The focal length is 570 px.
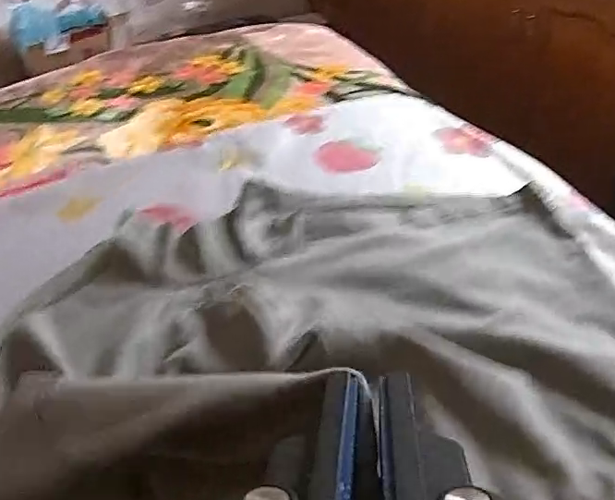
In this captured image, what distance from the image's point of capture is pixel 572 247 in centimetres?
34.4

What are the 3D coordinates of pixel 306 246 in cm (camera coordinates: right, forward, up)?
(-0.1, 34.8, 0.2)

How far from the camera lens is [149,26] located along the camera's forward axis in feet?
6.270

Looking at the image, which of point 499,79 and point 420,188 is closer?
point 420,188

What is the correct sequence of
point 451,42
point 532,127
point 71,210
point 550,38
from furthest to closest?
point 451,42, point 532,127, point 550,38, point 71,210

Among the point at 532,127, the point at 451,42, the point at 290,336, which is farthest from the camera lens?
the point at 451,42

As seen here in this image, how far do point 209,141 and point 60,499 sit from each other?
30.8 cm

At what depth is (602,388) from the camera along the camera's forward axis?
25.0cm

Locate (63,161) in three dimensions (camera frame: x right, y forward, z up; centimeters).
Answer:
(-45.6, 97.7, 16.1)

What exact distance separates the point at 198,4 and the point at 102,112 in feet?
3.399

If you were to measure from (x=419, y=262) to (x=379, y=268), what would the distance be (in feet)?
0.082

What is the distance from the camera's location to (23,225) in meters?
0.375

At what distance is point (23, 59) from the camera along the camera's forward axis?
1.594m

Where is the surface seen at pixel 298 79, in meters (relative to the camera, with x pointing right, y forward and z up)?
(-0.024, 1.214, 0.376)

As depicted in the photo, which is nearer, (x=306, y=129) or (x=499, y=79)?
(x=306, y=129)

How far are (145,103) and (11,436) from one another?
3.364 feet

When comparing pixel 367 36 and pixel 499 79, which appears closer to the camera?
pixel 499 79

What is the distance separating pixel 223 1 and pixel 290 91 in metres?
1.060

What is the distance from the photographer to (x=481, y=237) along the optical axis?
35.2 centimetres

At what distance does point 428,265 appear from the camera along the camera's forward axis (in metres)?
0.327

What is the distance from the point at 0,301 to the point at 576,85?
1.380 m

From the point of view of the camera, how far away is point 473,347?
27.6 centimetres

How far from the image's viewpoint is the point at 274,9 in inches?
83.25
